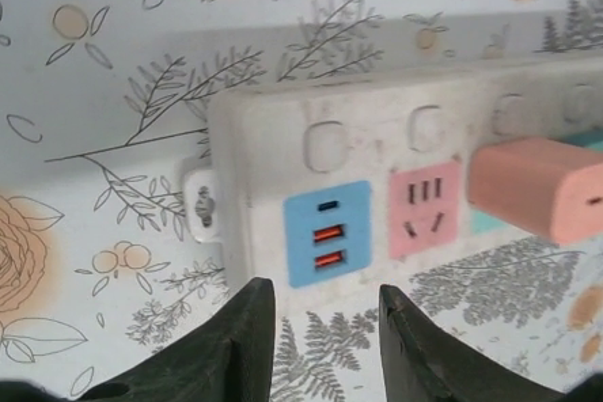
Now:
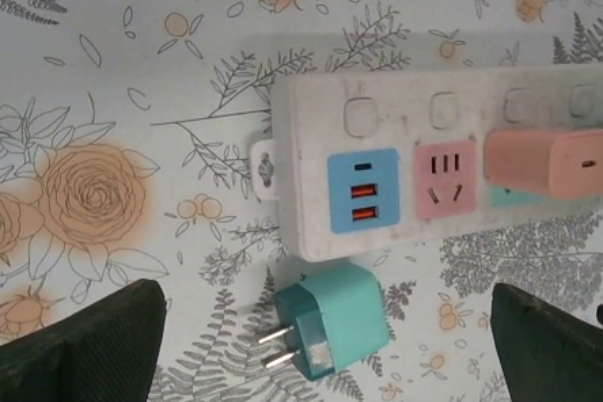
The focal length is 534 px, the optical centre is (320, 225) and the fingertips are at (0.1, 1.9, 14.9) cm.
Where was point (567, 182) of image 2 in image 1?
[570, 224]
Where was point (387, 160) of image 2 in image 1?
[357, 196]
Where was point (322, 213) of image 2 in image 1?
[279, 268]
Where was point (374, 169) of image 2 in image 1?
[341, 207]
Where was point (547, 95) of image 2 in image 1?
[543, 101]
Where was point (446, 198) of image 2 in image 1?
[424, 231]
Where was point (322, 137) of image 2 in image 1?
[277, 177]
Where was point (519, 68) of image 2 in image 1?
[514, 69]
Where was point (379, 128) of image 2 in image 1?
[348, 158]
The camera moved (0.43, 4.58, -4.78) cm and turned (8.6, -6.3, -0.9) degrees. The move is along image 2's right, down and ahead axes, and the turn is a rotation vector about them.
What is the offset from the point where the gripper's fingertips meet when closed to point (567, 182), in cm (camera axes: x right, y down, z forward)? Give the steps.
In image 1: (570, 224)
Lens distortion: small
With the camera's turn undone = (570, 224) rotated by (-8.6, 6.3, 0.9) degrees = (649, 312)
Shift in y = 312 - 182 = 130 px
Pixels from centre = 312 - 225 = 87 px
Depth = (focal length × move down - pixels from centre × move ahead) / shift = (534 × 4.58 - 87 × (-4.78)) / 130 = (2445.72 - (-415.86)) / 130 = 2861.58 / 130 = 22.0 cm
Right of the camera = (x - centre x) × depth / focal length = (567 - 320) × 22.0 / 534 = 10.2 cm
Down from the camera = (y - centre y) × depth / focal length = (182 - 225) × 22.0 / 534 = -1.8 cm
Offset = (right, down, depth) - fingertips = (10.2, -1.8, 22.0) - (0.1, 1.9, 14.9) = (10.1, -3.7, 7.1) cm
Would closing now pinch that exact spot? no
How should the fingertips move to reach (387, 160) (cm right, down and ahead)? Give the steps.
In image 1: (357, 196)
Lens distortion: small
With the camera's turn undone = (357, 196) rotated by (-8.6, 6.3, 0.9) degrees = (417, 278)
Shift in y = 278 - 160 = 118 px
Pixels from centre = 278 - 225 = 53 px
Depth = (focal length × move down - pixels from centre × move ahead) / shift = (534 × 4.58 - 53 × (-4.78)) / 118 = (2445.72 - (-253.34)) / 118 = 2699.06 / 118 = 22.9 cm
Right of the camera = (x - centre x) × depth / focal length = (387 - 320) × 22.9 / 534 = 2.9 cm
Down from the camera = (y - centre y) × depth / focal length = (160 - 225) × 22.9 / 534 = -2.8 cm
Offset = (right, down, depth) - fingertips = (2.9, -2.8, 22.9) - (0.1, 1.9, 14.9) = (2.8, -4.7, 8.0) cm
Would closing now pinch that exact spot? no
